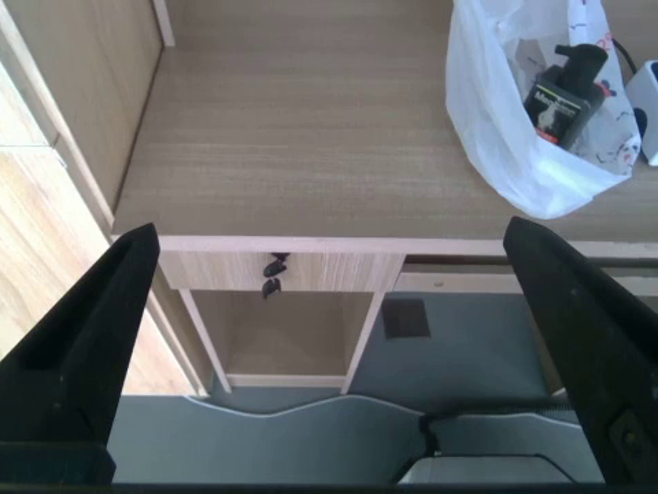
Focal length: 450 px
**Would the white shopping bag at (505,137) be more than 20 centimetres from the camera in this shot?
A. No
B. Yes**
B. Yes

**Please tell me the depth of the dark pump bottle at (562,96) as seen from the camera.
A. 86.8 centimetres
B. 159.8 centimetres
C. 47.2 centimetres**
C. 47.2 centimetres

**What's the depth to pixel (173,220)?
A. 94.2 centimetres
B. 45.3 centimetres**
B. 45.3 centimetres

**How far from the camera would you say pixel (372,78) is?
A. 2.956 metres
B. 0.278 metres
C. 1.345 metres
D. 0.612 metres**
D. 0.612 metres

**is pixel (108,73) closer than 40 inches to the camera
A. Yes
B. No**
A. Yes

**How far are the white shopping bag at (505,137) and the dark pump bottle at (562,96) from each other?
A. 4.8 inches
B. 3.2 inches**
B. 3.2 inches

